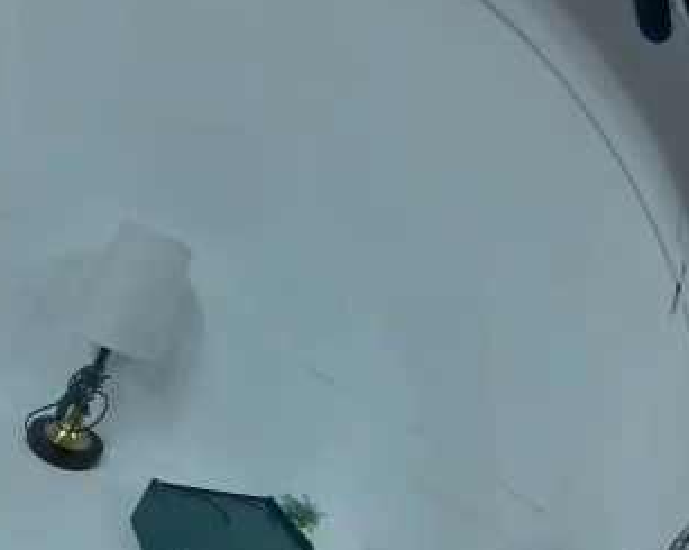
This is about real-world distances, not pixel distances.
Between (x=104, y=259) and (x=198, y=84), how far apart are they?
0.40m

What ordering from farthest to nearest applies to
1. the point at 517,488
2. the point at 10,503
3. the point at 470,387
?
1. the point at 517,488
2. the point at 470,387
3. the point at 10,503

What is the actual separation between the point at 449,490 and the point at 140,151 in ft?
3.43

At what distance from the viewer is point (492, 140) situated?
2.922 feet

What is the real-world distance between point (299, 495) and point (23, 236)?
755 millimetres

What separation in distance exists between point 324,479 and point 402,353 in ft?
1.05

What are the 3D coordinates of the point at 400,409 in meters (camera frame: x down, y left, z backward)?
(0.286, -0.135, -0.731)

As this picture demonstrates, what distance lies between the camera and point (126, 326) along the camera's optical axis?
0.39 meters

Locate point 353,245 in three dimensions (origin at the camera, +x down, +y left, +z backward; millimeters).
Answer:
(-57, -18, -701)

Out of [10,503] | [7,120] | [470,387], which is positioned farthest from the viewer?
[470,387]

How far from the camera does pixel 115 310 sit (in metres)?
0.39

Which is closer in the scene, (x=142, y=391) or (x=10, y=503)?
(x=10, y=503)

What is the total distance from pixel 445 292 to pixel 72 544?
82.0 centimetres

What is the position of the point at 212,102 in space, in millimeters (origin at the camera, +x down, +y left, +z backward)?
(-337, 222, -612)

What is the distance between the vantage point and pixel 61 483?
0.29 m

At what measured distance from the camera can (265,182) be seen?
638mm

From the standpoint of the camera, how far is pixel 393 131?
0.77 meters

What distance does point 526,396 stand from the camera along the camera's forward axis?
913 mm

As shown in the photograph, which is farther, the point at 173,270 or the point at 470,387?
the point at 470,387

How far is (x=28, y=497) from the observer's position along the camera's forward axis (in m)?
0.23

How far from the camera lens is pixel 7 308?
420 mm

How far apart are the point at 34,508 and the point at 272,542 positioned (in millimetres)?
344

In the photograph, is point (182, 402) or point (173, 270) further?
point (182, 402)
